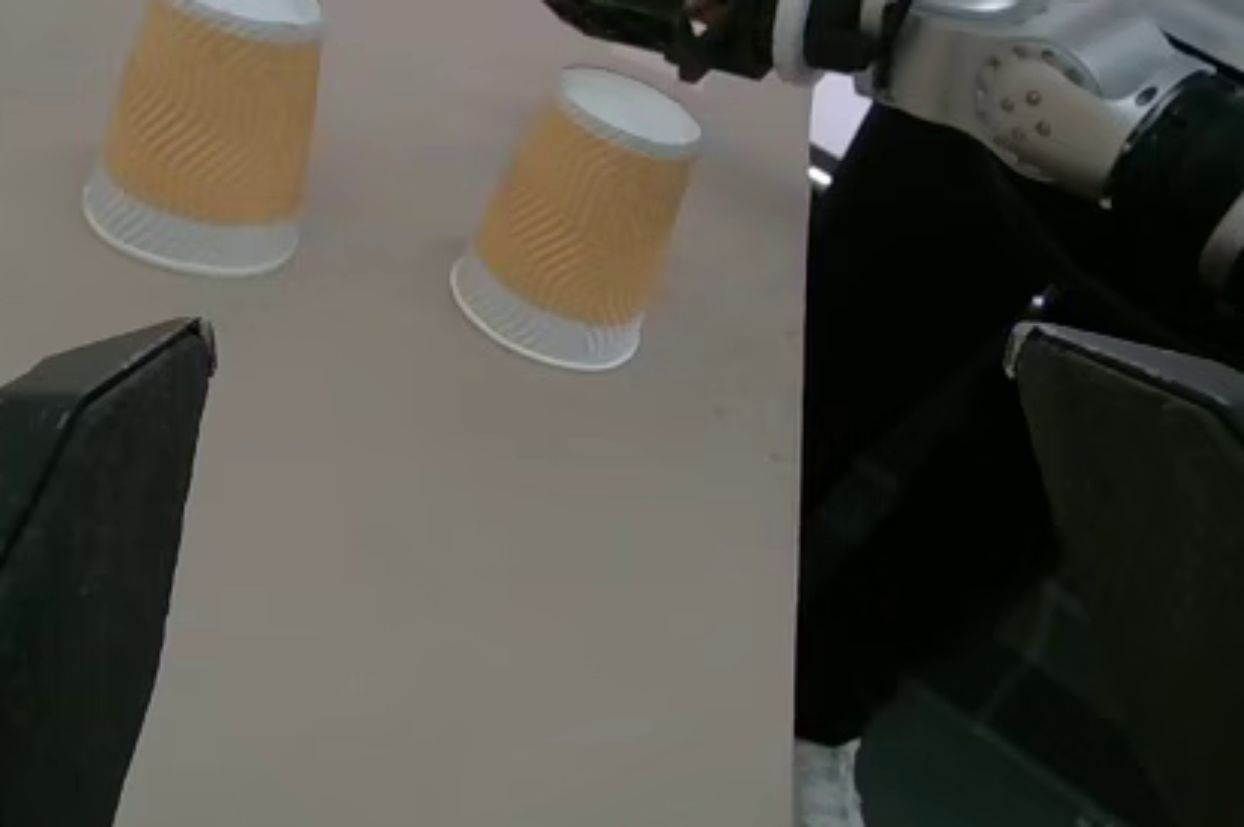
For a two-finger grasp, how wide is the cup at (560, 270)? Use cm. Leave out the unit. 6.0
